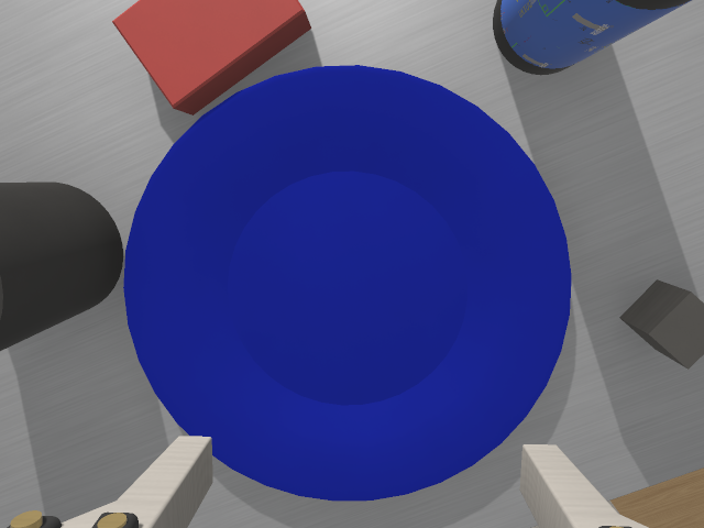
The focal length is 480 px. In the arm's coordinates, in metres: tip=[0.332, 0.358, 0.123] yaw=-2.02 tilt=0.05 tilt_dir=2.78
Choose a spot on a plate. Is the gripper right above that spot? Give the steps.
Plate: pixel (348, 283)
Spot straight below the gripper: (367, 309)
Error right in the picture ≈ -0.010 m
Error up in the picture ≈ 0.014 m
Picture right, in the arm's axes = (cos(yaw), sin(yaw)) = (cos(-2.02), sin(-2.02)) = (-0.434, -0.901)
Picture up, in the arm's axes = (-sin(yaw), cos(yaw)) = (0.901, -0.434)
Move = error right × picture right + error up × picture up = -0.010 × (-0.434, -0.901) + 0.014 × (0.901, -0.434) = (0.017, 0.003) m
Goal = tip + move = (0.332, 0.358) + (0.017, 0.003) = (0.349, 0.361) m
Distance to move = √(0.017² + 0.003²) = 0.017 m
Lined up (within 0.02 m)? 0.017 < 0.02, so yes
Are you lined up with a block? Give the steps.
Block: pixel (207, 43)
Spot straight below the gripper: (367, 309)
Error right in the picture ≈ -0.074 m
Error up in the picture ≈ 0.129 m
Picture right, in the arm's axes = (cos(yaw), sin(yaw)) = (cos(-2.02), sin(-2.02)) = (-0.434, -0.901)
Picture up, in the arm's axes = (-sin(yaw), cos(yaw)) = (0.901, -0.434)
Move = error right × picture right + error up × picture up = -0.074 × (-0.434, -0.901) + 0.129 × (0.901, -0.434) = (0.148, 0.011) m
Goal = tip + move = (0.332, 0.358) + (0.148, 0.011) = (0.480, 0.369) m
Distance to move = √(0.148² + 0.011²) = 0.148 m
Lined up (within 0.02 m)? 0.148 ≥ 0.02, so no
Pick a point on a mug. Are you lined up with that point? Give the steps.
Mug: pixel (24, 248)
Spot straight below the gripper: (367, 309)
Error right in the picture ≈ -0.135 m
Error up in the picture ≈ 0.041 m
Picture right, in the arm's axes = (cos(yaw), sin(yaw)) = (cos(-2.02), sin(-2.02)) = (-0.434, -0.901)
Picture up, in the arm's axes = (-sin(yaw), cos(yaw)) = (0.901, -0.434)
Move = error right × picture right + error up × picture up = -0.135 × (-0.434, -0.901) + 0.041 × (0.901, -0.434) = (0.096, 0.104) m
Goal = tip + move = (0.332, 0.358) + (0.096, 0.104) = (0.428, 0.462) m
Distance to move = √(0.096² + 0.104²) = 0.142 m
Lined up (within 0.02 m)? 0.142 ≥ 0.02, so no
